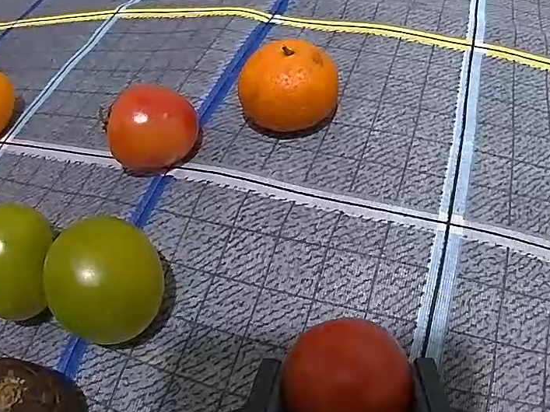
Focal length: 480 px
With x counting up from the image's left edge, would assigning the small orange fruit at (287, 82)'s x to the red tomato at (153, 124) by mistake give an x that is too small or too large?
too large
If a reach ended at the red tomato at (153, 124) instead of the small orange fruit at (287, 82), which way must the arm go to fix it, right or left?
right
